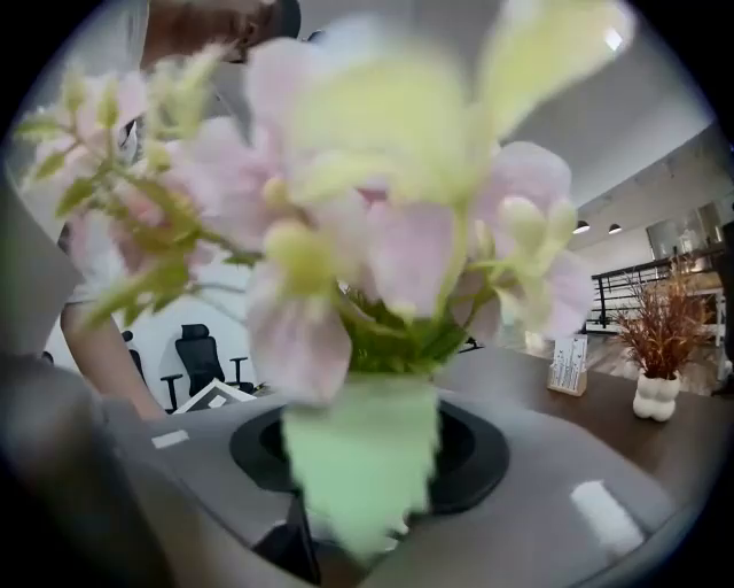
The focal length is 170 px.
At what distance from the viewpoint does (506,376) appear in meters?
0.47
